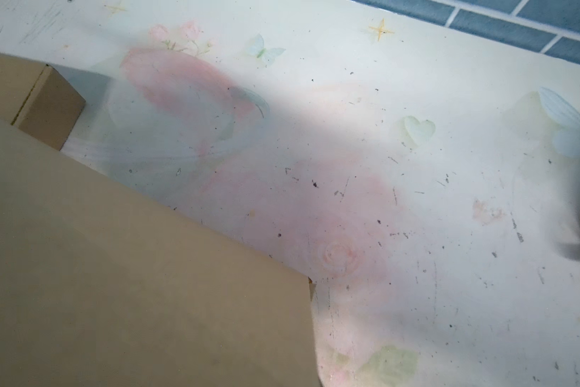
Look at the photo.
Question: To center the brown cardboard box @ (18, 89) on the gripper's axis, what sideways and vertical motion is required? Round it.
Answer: 23 centimetres left, 9 centimetres up.

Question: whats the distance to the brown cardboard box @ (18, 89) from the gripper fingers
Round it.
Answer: 31 centimetres.

